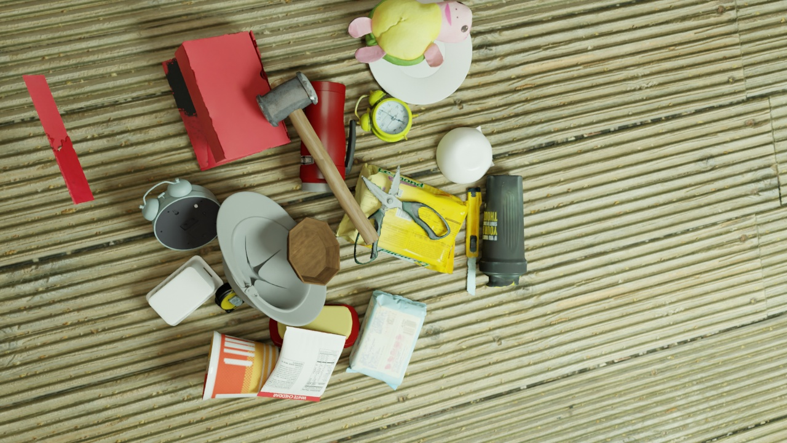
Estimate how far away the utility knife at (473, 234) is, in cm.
115.9
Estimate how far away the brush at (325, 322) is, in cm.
108.9
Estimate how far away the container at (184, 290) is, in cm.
105.7
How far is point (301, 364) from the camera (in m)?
1.02
